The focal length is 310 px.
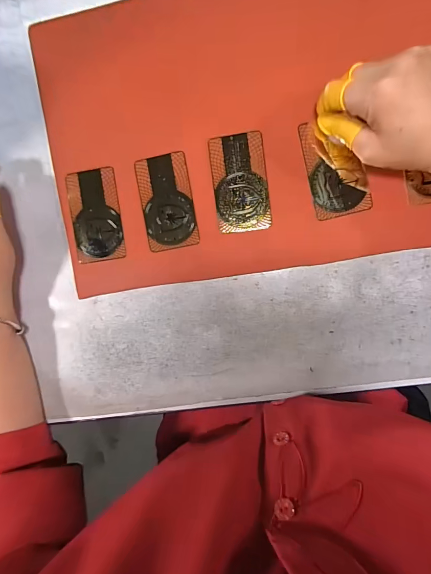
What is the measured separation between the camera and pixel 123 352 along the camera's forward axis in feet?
1.024

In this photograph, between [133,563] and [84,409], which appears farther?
[84,409]

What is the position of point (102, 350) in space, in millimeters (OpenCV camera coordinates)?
(-114, 64, 315)

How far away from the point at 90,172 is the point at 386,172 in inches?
10.59

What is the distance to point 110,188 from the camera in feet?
0.982

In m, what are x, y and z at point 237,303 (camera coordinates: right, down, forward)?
(0.022, 0.016, 0.301)

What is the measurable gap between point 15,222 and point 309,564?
367mm

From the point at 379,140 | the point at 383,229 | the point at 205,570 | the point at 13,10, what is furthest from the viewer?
the point at 13,10

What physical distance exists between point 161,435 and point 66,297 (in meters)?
0.241

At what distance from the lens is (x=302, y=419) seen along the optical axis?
9.37 inches

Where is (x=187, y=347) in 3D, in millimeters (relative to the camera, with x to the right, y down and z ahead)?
(-27, 60, 307)

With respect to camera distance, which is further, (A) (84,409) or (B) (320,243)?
(A) (84,409)

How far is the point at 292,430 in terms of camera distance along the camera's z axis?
229 millimetres

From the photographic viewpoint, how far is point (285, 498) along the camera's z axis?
191 millimetres

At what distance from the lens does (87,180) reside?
30.2 centimetres

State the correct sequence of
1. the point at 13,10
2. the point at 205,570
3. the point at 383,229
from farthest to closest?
the point at 13,10 > the point at 383,229 > the point at 205,570

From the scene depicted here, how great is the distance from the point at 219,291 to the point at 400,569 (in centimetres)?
22.0

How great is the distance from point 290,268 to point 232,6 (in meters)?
0.252

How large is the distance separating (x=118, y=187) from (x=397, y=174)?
0.249 meters

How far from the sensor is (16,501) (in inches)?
10.23

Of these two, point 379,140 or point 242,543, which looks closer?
point 242,543

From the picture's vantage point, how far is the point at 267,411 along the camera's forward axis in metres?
0.255
